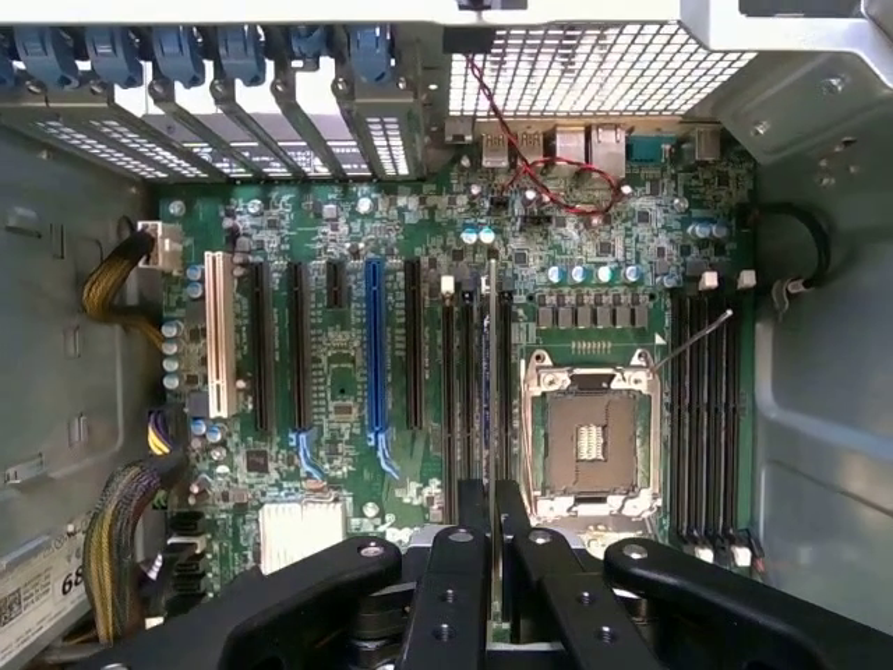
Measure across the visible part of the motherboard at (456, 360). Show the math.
Physical span ~ 31.7 cm
Endpoints: (164, 384), (751, 337)
Span in pixels = sqrt((751 - 164)**2 + (384 - 337)**2) = 589 px
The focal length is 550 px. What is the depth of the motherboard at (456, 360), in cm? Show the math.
Depth = focal length * physical span / span in pixels = 550 * 31.7 / 589 = 29.6 cm
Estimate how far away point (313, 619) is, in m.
0.090
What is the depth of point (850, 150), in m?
0.217
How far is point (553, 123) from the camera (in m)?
0.264
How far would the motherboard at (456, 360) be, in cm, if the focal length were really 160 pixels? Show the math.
Depth = focal length * physical span / span in pixels = 160 * 31.7 / 589 = 8.6 cm
